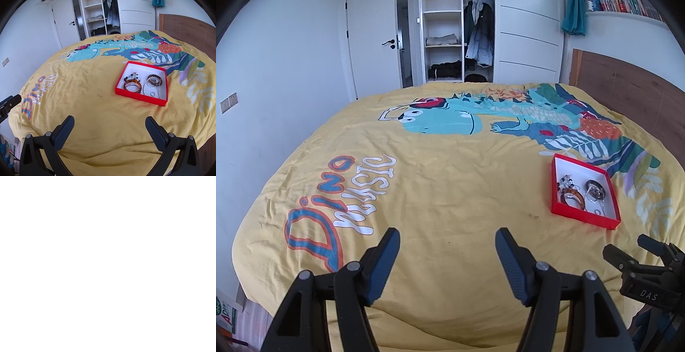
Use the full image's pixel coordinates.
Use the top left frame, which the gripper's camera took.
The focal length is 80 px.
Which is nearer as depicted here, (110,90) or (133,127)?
(133,127)

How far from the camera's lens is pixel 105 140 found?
0.216 metres

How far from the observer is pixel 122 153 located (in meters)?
0.181

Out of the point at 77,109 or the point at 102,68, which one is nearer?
the point at 77,109

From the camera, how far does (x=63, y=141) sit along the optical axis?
6.8 cm

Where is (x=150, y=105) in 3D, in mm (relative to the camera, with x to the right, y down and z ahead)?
(144, 48, 270)

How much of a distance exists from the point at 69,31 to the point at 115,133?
228.2cm

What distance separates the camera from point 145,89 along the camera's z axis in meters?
0.325

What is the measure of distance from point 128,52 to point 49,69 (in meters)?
0.693

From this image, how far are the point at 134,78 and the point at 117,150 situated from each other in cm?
29.9

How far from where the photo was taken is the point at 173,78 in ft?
1.011

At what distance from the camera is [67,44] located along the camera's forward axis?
5.986ft

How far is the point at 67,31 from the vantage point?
58.77 inches

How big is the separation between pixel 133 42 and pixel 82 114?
2.744 ft

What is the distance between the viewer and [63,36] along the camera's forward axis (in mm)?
1626

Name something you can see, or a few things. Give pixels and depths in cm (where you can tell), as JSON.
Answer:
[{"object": "bead bracelet", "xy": [133, 76]}, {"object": "small ring", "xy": [152, 94]}, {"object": "yellow bedspread", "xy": [88, 84], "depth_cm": 39.0}, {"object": "wooden headboard", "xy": [189, 32]}, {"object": "dark bangle", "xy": [154, 80]}, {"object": "silver chain", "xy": [145, 82]}]

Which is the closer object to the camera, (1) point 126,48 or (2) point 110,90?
(2) point 110,90

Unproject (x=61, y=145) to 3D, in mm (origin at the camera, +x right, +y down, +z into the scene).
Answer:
(-50, 54, 61)
